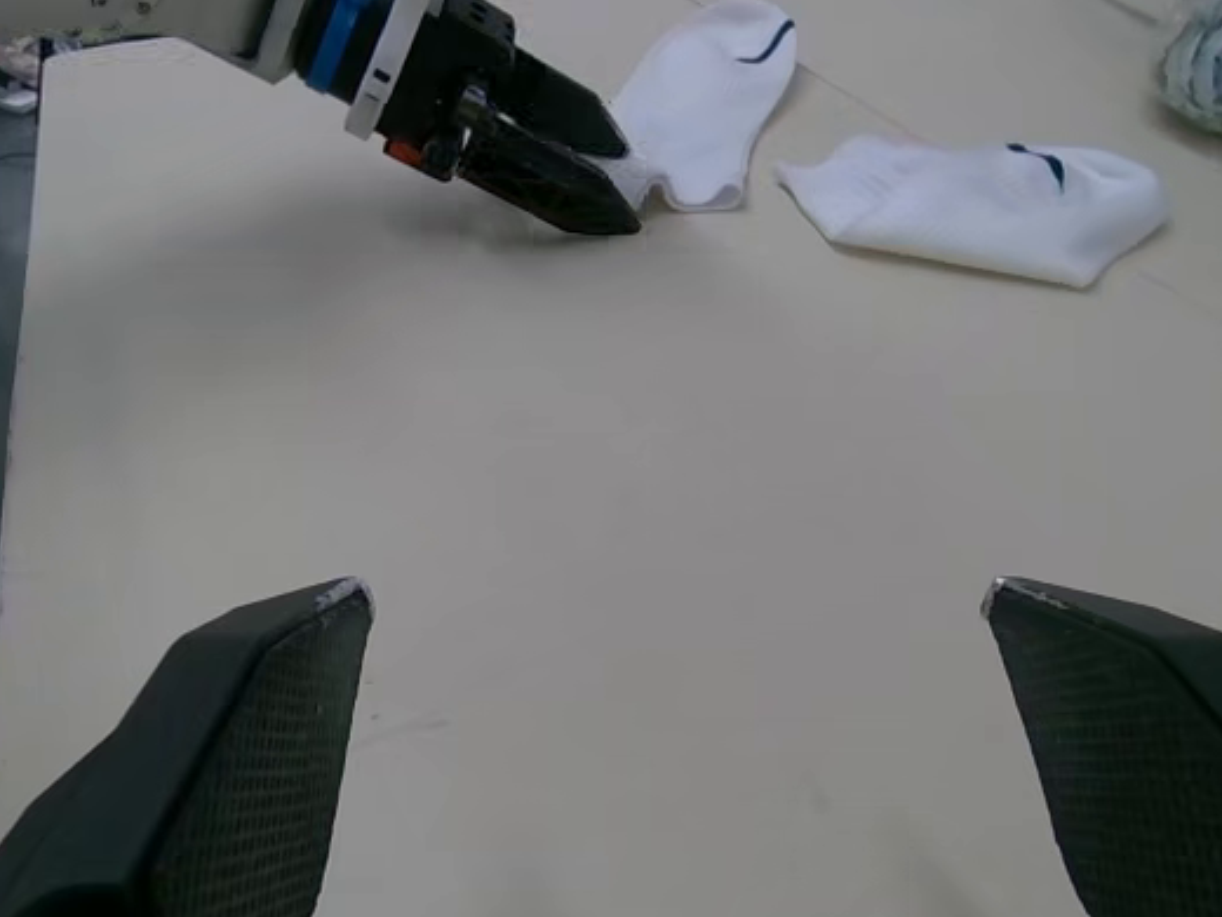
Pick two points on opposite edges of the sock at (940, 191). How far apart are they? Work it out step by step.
Physical span: about 13.8 cm
Edges: (807, 166), (1152, 231)
Span in the image = sqrt((1152 - 807)^2 + (231 - 166)^2) = 351 px
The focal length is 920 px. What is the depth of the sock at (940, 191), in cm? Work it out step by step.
Distance from the camera = focal length * physical span / span in the image = 920 * 13.8 / 351 = 36.2 cm
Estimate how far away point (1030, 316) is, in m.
0.317
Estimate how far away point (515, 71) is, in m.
0.344
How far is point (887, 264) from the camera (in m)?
0.343
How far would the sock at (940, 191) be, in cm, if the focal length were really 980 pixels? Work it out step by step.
Distance from the camera = focal length * physical span / span in the image = 980 * 13.8 / 351 = 38.5 cm
